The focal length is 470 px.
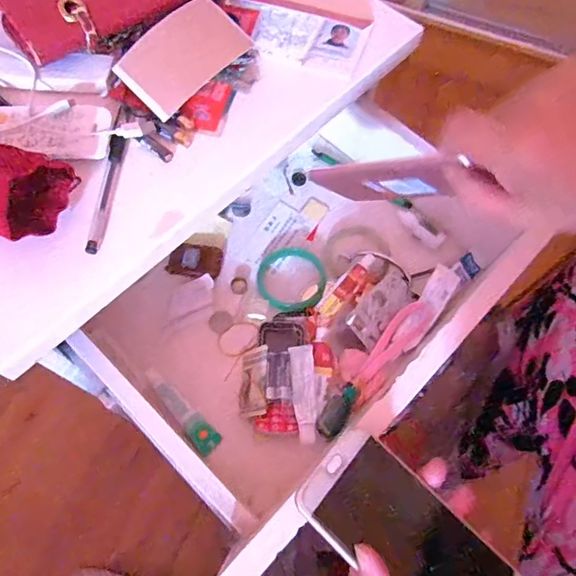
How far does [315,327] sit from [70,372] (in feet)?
0.80

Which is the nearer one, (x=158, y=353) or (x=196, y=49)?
(x=196, y=49)

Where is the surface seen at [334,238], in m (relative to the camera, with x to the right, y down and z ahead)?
(0.053, -0.057, 0.543)

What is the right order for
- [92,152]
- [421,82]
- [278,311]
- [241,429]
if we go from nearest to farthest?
[92,152]
[241,429]
[278,311]
[421,82]

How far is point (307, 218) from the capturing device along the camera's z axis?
55.5cm

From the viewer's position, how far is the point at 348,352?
1.593 ft

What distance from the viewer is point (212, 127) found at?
0.41 m

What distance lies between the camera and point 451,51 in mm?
1058

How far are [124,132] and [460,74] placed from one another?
0.94 meters

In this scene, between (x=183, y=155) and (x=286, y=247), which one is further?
(x=286, y=247)

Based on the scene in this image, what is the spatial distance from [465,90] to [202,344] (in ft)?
3.07

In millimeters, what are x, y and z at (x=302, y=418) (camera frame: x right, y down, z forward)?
(13, 122, 440)

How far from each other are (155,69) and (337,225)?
0.828ft

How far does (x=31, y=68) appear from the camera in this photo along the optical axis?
41.0 cm

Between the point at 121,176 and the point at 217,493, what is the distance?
0.26 meters

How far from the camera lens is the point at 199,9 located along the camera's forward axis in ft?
1.37

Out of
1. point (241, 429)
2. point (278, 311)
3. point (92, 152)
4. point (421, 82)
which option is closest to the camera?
point (92, 152)

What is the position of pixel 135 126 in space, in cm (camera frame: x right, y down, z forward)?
(-12.5, -13.2, 38.5)

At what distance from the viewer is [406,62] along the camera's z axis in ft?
3.76

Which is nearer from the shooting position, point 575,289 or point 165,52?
point 165,52

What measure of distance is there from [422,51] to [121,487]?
3.647 feet

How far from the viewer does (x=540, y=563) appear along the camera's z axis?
16.98 inches

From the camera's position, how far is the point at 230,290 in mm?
509
